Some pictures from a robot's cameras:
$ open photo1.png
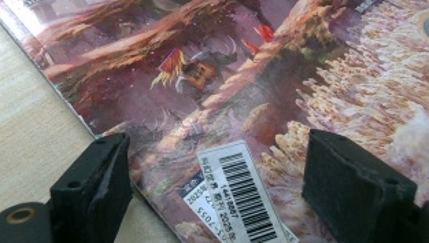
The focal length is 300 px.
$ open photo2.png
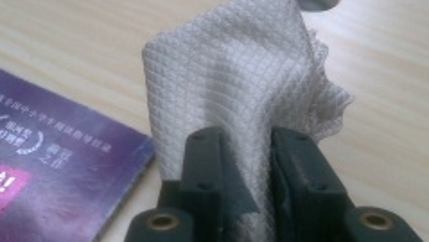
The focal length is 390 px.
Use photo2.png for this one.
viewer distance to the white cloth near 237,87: 9.3 centimeters.
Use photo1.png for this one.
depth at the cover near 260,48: 14.2 centimeters.
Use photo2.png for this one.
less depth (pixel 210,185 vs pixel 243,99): Pixel 210,185.
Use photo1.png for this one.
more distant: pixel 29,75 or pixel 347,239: Pixel 29,75.
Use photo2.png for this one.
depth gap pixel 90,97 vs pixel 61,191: 4.1 centimeters.
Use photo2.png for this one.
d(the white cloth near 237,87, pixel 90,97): 13.2 centimeters.
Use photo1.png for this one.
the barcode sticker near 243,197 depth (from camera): 10.7 centimeters.
